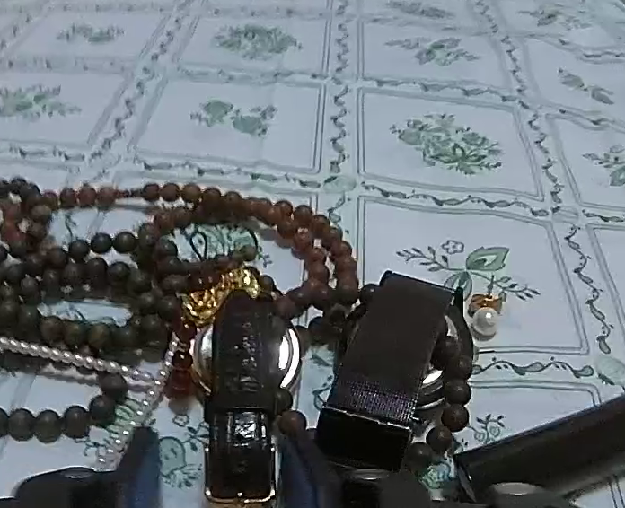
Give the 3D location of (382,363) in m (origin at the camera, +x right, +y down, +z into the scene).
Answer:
(0.018, 0.028, 0.171)

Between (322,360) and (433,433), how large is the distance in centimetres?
4.4

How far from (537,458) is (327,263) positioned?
0.106 meters

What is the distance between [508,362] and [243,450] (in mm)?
102

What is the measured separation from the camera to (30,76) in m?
0.323

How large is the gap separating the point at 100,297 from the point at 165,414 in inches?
2.12

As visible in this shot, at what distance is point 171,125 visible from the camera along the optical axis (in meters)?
0.296

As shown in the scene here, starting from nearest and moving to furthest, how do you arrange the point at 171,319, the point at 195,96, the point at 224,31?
the point at 171,319, the point at 195,96, the point at 224,31

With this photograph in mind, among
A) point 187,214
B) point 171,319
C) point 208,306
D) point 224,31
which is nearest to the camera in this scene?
point 208,306

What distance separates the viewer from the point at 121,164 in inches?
10.68

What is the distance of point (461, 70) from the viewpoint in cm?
35.7

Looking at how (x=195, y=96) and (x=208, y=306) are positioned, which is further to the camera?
(x=195, y=96)

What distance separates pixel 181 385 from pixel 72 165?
4.92 inches

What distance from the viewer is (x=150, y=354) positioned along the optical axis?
0.199 metres

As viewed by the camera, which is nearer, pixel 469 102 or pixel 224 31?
pixel 469 102

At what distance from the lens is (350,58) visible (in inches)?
14.16

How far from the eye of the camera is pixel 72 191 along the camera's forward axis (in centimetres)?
24.9

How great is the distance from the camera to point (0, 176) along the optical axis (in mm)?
258

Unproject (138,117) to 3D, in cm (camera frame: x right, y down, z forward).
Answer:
(-7.9, -6.4, 29.9)

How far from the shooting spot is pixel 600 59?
397 millimetres

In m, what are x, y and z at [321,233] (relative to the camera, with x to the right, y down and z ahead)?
(0.003, -0.007, 0.247)

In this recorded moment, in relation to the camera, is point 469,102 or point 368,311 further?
point 469,102

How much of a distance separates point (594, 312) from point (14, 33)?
35.0 cm
